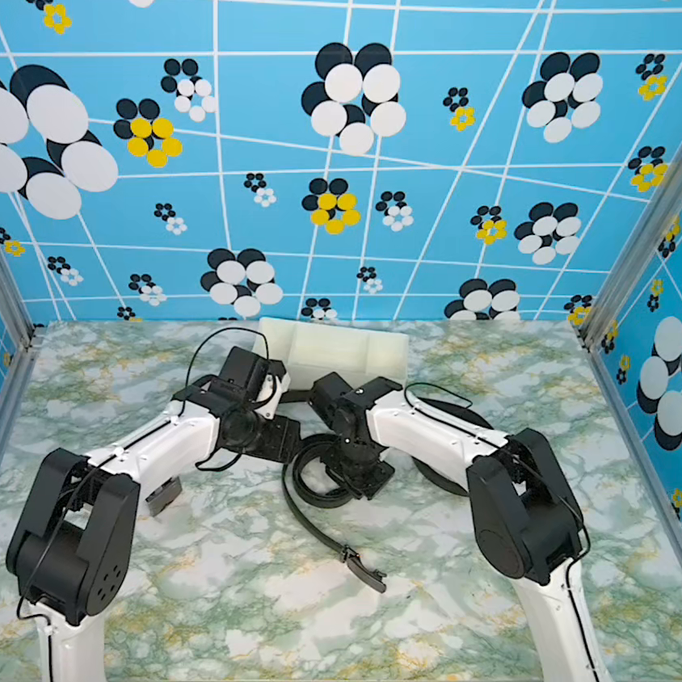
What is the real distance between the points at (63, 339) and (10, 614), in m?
0.558
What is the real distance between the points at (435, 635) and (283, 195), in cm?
74.1
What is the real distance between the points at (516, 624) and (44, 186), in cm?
101.7
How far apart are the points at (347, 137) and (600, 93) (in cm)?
38.0
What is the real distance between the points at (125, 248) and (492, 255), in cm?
69.0
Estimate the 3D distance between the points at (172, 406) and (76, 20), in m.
0.571
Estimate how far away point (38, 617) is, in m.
0.556
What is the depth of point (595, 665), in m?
0.634
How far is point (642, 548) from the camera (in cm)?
92.9
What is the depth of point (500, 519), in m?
0.571
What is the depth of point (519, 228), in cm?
108.0
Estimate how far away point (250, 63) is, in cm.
86.8
